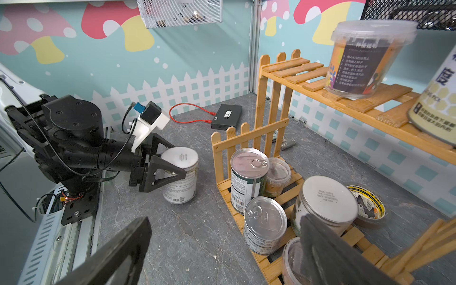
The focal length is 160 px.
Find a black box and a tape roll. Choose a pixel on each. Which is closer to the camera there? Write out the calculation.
Black box: at (227, 118), depth: about 65.9 cm
Tape roll: at (374, 215), depth: about 35.7 cm
Comparison: 35.7 < 65.9
Closer: tape roll
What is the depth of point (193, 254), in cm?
32.3
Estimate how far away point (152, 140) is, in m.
0.355
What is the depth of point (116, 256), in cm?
7.0
